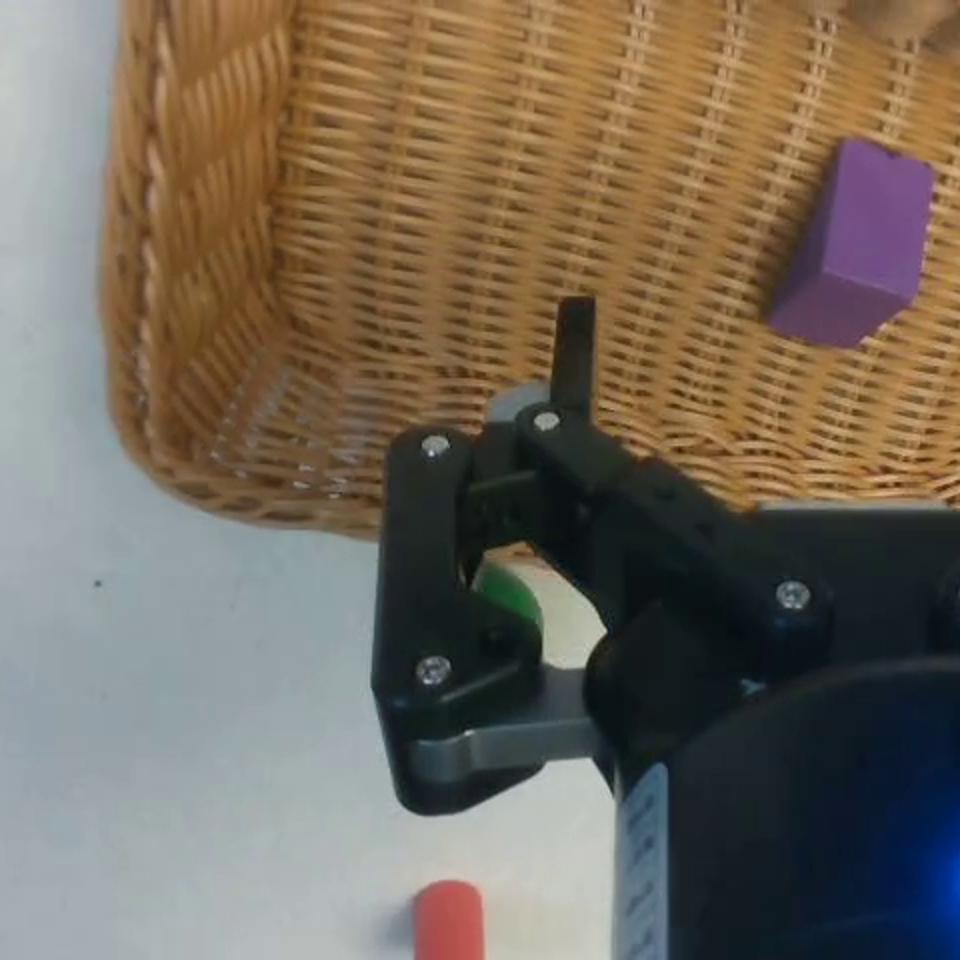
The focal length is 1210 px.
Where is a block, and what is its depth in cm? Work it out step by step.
Pixel: (855, 239)
Opposite edges: (820, 344), (906, 156)
Span in the image = √((906 − 820)² + (344 − 156)²) = 207 px
Actual span ≈ 6.0 cm
Distance from the camera = focal length × actual span ÷ span in the image = 1210 × 6.0 ÷ 207 = 35.1 cm
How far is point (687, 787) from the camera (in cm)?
11.9
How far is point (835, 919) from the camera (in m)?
0.101
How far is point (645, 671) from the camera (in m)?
0.139
